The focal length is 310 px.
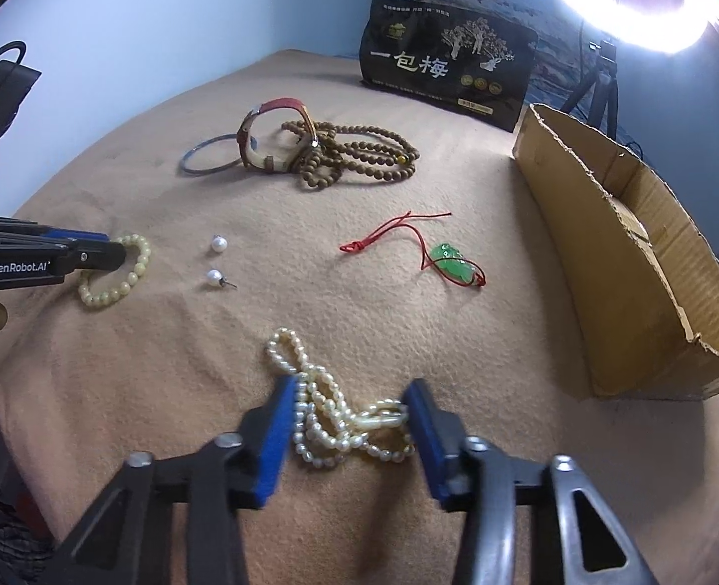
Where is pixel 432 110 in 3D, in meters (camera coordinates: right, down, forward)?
(0.093, -0.227, 0.328)

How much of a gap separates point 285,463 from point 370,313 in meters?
0.07

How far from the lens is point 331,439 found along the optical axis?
101 millimetres

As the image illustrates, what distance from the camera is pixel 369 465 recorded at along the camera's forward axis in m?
0.10

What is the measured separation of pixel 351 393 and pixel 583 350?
0.13 meters

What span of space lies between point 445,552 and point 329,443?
0.206ft

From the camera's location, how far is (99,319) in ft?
0.42

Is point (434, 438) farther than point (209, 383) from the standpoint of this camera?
No

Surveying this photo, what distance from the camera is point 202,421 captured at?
105mm

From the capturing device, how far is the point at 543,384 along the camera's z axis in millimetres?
121

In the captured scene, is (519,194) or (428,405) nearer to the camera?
(428,405)

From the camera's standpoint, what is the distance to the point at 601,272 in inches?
4.66

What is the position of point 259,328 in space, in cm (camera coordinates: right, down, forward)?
(-4.5, 1.6, 13.3)

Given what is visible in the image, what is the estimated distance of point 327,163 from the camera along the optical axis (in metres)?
0.21

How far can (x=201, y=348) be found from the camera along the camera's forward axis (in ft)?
0.41

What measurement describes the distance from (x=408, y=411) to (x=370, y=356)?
0.03 metres

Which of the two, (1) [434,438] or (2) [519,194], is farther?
(2) [519,194]
